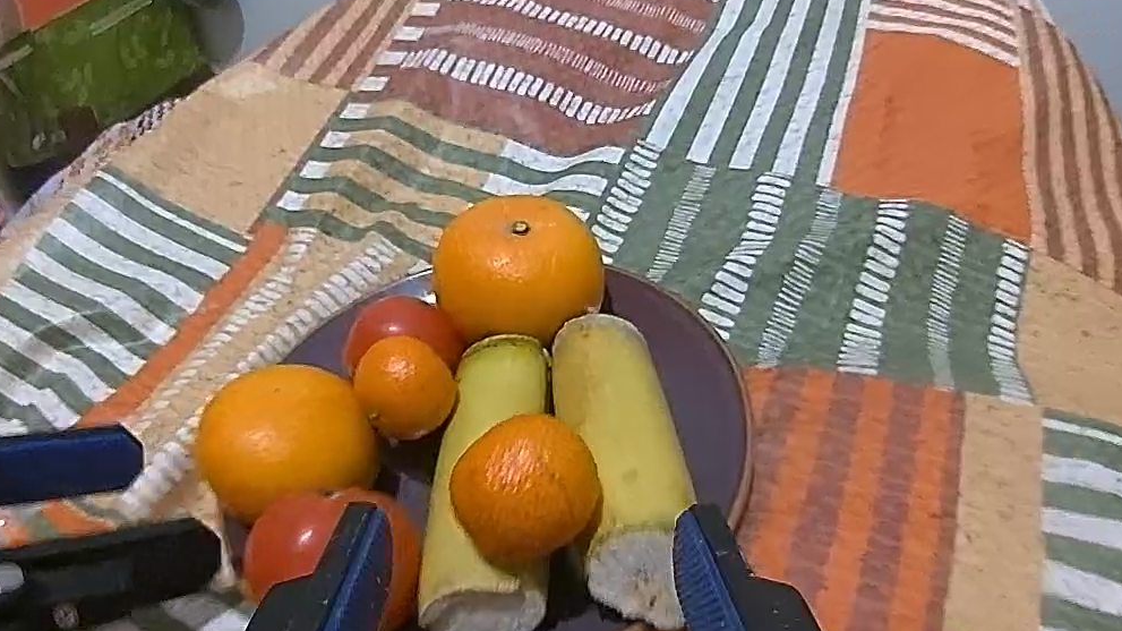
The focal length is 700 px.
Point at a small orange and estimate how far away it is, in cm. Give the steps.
Pixel: (525, 484)
Edge pixels: (458, 520), (591, 454)
Apparent span = sqrt((591 - 458)^2 + (520 - 454)^2) = 148 px
Actual span: about 3.6 cm
Distance = focal length * actual span / apparent span = 700 * 3.6 / 148 = 17.0 cm
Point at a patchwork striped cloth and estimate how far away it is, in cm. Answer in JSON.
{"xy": [872, 162], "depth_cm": 32.6}
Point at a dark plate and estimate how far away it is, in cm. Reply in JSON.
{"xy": [702, 382], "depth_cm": 24.3}
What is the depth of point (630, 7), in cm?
43.2
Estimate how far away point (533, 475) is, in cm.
16.0
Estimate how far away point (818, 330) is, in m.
0.287
